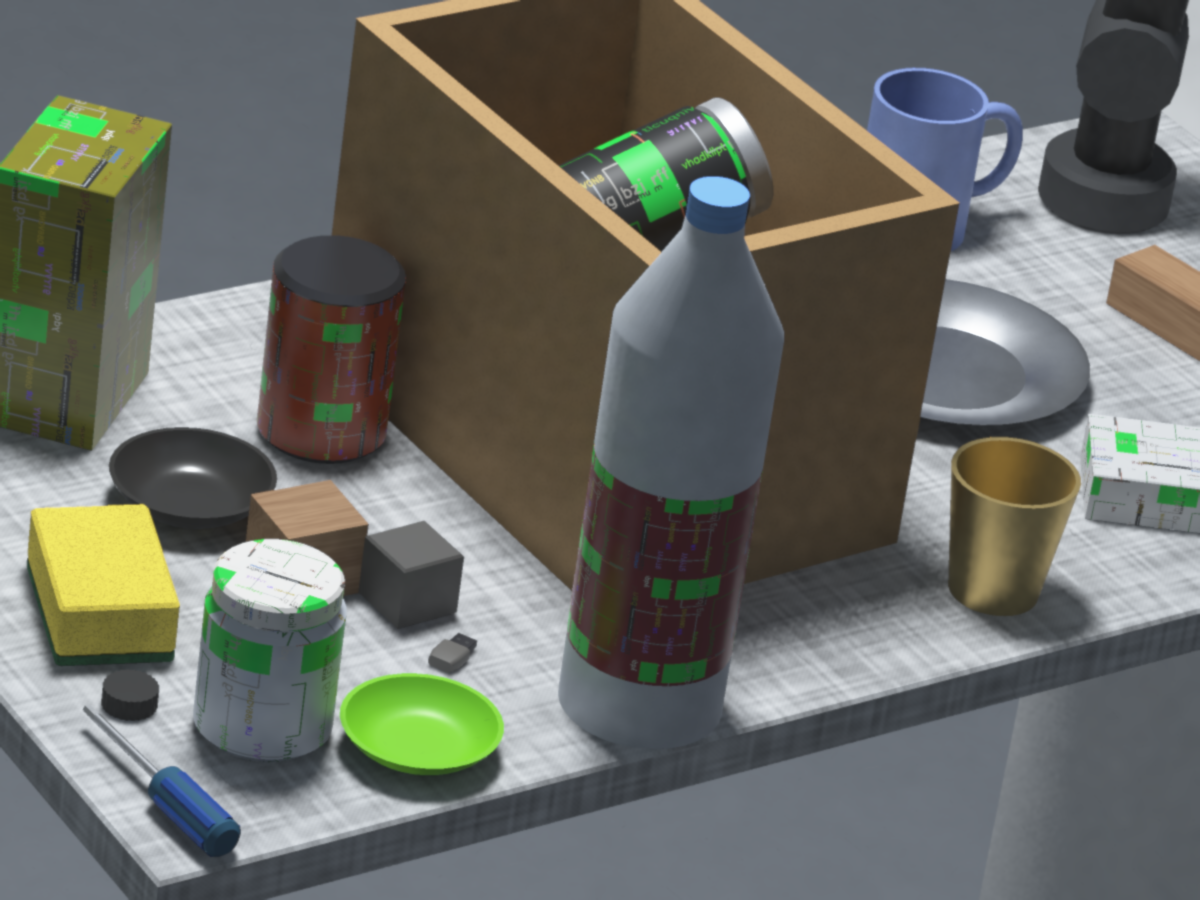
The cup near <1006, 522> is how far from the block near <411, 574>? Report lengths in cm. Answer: roughly 33 cm
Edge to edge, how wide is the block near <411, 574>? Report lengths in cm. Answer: roughly 6 cm
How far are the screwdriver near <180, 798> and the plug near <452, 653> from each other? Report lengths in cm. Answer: roughly 22 cm
